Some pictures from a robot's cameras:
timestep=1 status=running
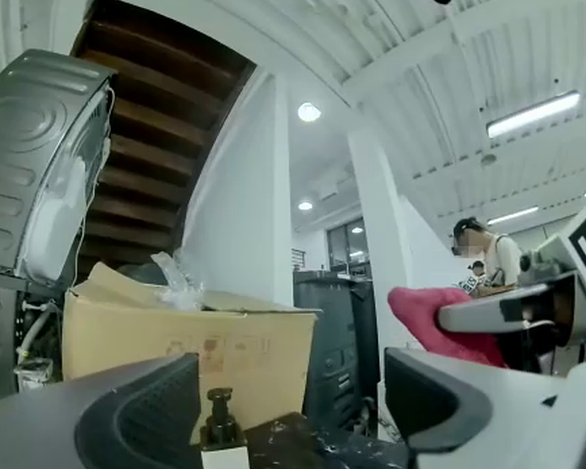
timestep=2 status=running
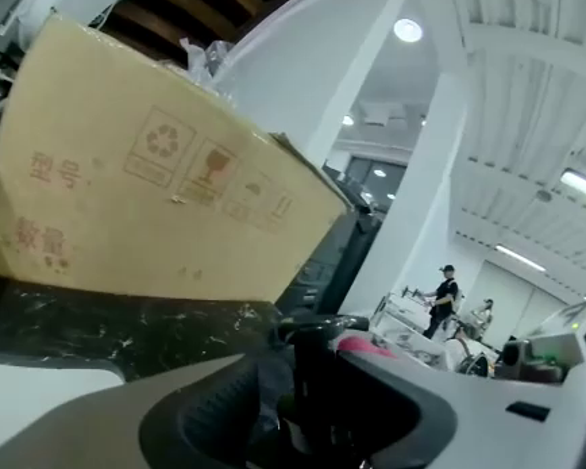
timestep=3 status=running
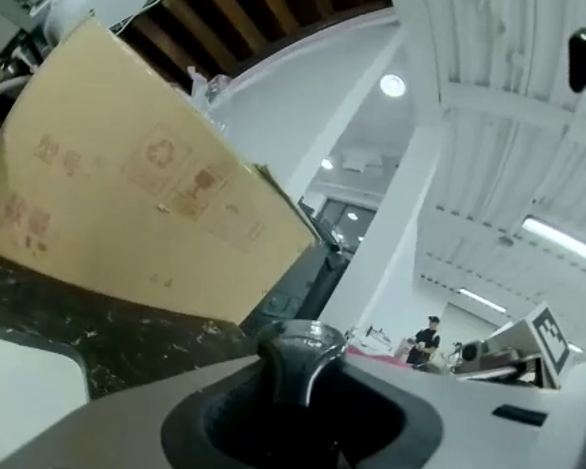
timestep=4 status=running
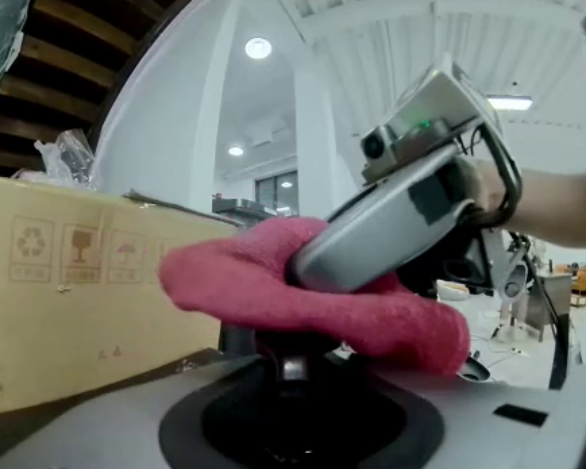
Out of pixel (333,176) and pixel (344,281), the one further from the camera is pixel (333,176).
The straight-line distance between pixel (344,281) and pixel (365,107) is 2.98 m.
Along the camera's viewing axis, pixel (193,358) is 0.31 m out.
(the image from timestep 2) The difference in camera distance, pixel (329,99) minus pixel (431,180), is -0.51 m.
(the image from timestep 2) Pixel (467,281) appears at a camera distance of 4.09 m.
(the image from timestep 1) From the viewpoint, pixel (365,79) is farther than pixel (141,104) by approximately 0.21 m.
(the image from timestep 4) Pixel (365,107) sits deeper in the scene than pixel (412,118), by 2.25 m.
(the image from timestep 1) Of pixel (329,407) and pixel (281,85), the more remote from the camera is pixel (281,85).
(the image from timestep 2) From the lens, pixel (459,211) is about 3.60 m away.
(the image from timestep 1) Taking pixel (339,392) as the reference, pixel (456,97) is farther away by 0.68 m.
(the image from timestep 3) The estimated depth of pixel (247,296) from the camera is 0.41 m.
